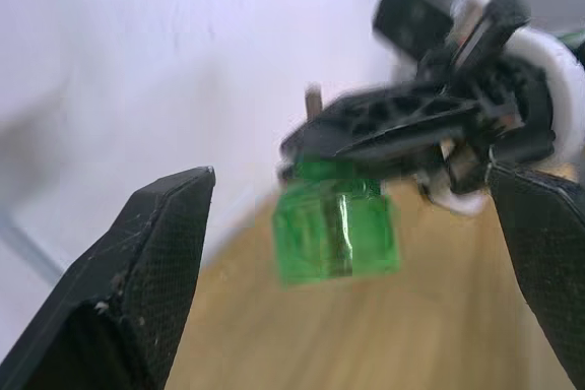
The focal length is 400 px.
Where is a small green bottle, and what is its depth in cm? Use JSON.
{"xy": [332, 228], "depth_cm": 11.8}
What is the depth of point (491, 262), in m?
0.316
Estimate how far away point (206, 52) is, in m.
0.242
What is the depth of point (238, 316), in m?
0.257
